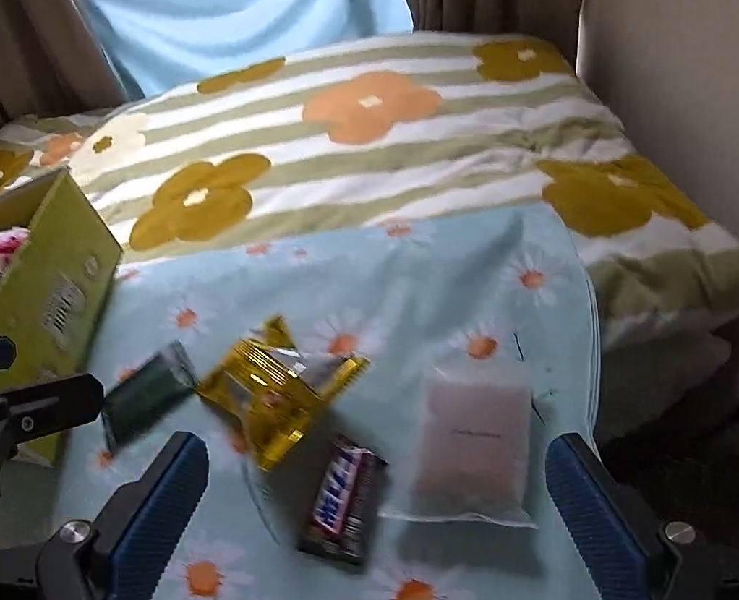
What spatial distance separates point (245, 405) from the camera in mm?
256

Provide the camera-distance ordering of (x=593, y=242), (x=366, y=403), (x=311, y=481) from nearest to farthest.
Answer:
(x=311, y=481), (x=366, y=403), (x=593, y=242)

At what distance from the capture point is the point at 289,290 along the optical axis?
1.193 ft

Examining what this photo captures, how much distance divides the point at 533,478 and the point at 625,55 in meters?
1.057

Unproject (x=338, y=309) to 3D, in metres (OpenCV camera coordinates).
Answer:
(-0.024, 0.007, 0.341)

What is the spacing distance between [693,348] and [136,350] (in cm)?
67.0

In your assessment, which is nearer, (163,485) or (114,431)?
(163,485)

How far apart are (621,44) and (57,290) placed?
3.929 feet

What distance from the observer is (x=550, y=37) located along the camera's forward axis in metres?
1.071

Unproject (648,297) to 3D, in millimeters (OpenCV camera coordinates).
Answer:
(329, -6, 449)

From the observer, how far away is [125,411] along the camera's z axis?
30.3cm

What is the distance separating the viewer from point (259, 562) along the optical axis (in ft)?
0.760

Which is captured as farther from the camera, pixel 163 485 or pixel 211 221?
pixel 211 221

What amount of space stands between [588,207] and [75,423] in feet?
1.911

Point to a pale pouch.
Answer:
(471, 446)

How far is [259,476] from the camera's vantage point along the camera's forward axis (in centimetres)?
26.9

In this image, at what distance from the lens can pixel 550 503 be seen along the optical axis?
0.225m

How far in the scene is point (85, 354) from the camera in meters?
0.357
